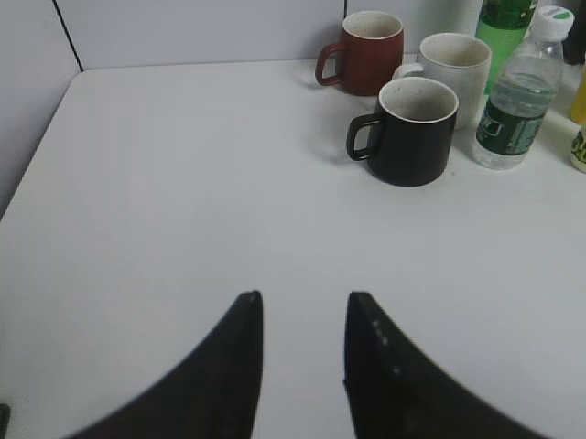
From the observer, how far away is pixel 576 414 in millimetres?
326

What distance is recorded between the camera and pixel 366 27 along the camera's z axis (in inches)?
24.44

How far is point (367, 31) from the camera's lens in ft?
2.04

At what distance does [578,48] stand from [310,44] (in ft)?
1.24

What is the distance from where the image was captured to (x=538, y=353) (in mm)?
358

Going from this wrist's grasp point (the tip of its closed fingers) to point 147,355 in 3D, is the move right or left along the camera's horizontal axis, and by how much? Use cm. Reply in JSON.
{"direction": "left", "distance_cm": 11.9}

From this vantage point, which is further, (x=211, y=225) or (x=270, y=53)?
(x=270, y=53)

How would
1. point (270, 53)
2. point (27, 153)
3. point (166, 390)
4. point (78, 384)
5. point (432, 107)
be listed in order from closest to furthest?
point (166, 390)
point (78, 384)
point (432, 107)
point (27, 153)
point (270, 53)

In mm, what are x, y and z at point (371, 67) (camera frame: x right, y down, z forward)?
(101, -178, 585)

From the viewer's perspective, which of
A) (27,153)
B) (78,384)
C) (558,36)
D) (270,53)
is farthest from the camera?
(270,53)

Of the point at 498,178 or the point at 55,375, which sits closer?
the point at 55,375

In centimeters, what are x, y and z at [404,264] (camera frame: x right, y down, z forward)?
(10.3, 5.6, 41.9)

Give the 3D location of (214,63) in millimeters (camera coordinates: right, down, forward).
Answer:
(-119, -213, 684)

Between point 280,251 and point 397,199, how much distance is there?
141 mm

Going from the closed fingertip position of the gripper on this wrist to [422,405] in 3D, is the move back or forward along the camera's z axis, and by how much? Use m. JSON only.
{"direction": "back", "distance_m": 0.051}

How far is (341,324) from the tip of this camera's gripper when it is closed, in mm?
270

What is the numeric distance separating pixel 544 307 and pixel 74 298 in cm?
40.6

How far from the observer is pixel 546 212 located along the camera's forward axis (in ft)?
1.51

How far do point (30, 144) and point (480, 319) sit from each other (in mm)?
554

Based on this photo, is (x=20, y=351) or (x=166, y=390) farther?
(x=20, y=351)

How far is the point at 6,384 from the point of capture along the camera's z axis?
1.146 ft

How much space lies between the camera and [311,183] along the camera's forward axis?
19.63 inches

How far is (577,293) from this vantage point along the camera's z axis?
0.39 meters

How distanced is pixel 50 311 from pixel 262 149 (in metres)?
0.28

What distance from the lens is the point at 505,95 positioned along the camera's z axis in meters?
0.45

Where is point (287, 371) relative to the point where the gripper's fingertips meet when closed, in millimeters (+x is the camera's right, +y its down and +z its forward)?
(-7, 95, 232)

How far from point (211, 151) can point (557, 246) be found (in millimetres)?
379
